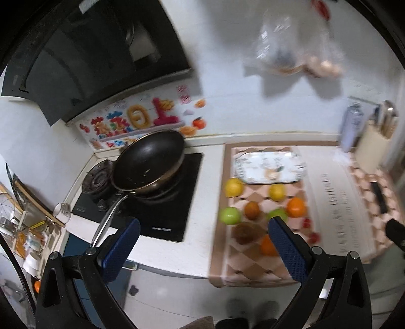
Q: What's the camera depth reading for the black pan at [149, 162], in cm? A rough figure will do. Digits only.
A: 63
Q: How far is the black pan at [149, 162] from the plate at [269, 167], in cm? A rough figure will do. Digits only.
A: 49
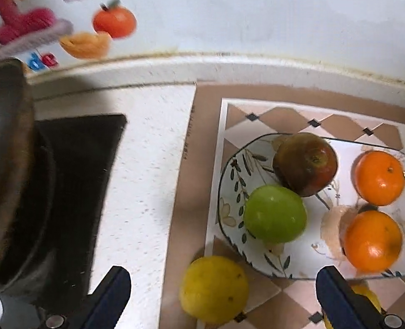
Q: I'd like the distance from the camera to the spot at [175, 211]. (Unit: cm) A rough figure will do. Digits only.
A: 28
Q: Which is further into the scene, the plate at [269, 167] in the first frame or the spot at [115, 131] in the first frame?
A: spot at [115, 131] in the first frame
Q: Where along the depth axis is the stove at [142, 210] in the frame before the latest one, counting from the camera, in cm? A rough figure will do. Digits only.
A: 55
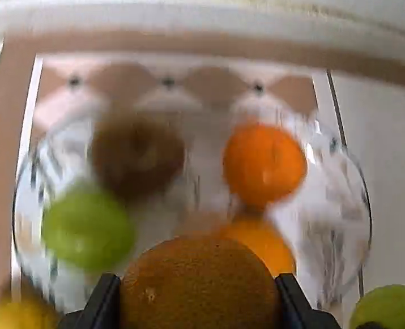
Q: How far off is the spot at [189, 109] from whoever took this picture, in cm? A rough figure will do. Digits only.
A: 30
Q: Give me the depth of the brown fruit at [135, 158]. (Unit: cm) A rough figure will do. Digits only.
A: 21
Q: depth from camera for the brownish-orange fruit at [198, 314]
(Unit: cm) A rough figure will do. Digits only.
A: 9
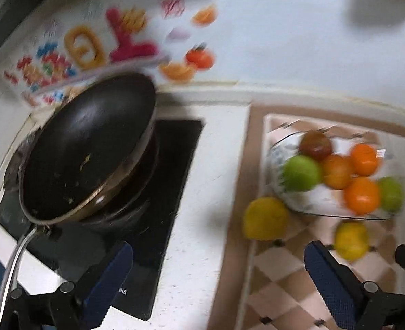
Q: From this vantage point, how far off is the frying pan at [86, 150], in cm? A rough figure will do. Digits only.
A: 39
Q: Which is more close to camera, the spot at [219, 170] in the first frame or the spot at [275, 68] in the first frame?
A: spot at [275, 68] in the first frame
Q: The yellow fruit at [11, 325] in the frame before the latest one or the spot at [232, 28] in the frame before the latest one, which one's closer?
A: yellow fruit at [11, 325] in the frame before the latest one
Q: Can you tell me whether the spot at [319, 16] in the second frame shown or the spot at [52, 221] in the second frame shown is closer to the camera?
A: spot at [319, 16] in the second frame shown
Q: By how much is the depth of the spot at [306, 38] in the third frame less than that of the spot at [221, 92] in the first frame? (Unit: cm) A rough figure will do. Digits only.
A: 20
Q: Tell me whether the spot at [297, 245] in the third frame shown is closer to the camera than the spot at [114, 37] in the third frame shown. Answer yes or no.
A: Yes
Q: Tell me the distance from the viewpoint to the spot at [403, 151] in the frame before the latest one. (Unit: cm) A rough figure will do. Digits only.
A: 33
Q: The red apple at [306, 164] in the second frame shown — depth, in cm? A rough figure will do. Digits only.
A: 22
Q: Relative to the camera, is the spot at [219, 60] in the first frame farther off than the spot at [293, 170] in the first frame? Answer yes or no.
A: No
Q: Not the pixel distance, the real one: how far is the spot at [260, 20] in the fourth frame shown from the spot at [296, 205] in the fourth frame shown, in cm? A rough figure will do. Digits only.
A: 32
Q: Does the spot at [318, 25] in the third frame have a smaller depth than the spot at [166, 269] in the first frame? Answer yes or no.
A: Yes
